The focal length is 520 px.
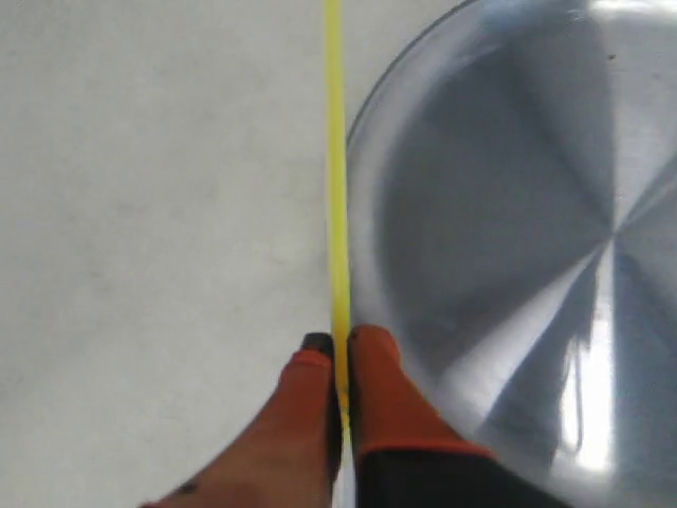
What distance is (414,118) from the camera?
0.280m

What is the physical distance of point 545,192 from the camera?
259 mm

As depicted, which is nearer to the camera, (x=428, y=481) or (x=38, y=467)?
(x=428, y=481)

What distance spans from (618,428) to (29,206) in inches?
14.21

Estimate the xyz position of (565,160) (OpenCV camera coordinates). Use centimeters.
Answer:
(11.3, -3.5, 26.0)

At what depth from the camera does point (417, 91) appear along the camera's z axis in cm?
28.0

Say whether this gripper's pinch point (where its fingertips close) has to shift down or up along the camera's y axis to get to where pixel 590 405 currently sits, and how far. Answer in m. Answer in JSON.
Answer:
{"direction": "down", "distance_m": 0.045}

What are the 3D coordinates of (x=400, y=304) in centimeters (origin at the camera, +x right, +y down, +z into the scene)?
(3.2, 3.7, 26.6)

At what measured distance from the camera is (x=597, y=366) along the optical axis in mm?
239

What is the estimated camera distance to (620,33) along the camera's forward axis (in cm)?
26.2

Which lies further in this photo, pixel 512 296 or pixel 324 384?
pixel 512 296

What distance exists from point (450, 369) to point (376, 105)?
14.3cm

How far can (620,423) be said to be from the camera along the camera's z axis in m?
0.232

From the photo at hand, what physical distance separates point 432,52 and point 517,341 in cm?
15.5

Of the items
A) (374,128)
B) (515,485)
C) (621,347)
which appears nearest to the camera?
(515,485)

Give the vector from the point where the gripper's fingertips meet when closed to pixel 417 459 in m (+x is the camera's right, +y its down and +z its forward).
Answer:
(0.009, -0.004, -0.052)

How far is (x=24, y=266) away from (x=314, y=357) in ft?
1.013

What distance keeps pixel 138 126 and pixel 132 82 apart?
0.032 meters

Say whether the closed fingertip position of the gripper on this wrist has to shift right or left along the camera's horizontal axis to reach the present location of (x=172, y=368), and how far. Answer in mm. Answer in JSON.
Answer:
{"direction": "left", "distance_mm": 95}

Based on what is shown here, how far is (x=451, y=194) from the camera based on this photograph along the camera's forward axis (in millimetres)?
271

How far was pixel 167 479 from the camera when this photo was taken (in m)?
0.288

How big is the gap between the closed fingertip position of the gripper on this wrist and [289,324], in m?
0.169

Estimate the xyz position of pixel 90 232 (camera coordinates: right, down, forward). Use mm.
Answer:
(-155, 1, 330)

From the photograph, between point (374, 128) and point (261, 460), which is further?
point (374, 128)

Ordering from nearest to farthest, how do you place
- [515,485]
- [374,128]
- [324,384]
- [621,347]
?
[515,485]
[324,384]
[621,347]
[374,128]

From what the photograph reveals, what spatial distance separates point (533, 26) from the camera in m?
0.270

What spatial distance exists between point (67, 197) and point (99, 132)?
4.7 centimetres
